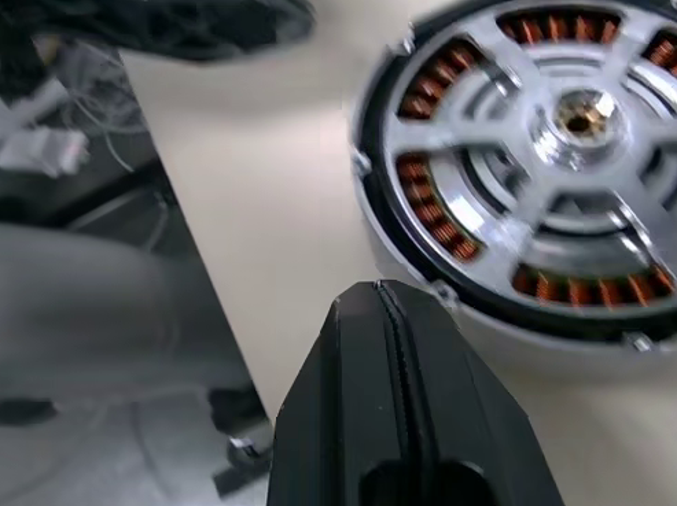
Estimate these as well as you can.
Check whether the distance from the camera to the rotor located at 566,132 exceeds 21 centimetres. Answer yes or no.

no

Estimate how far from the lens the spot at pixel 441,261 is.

11.0 centimetres

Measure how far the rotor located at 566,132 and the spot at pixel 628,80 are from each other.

2.1 centimetres

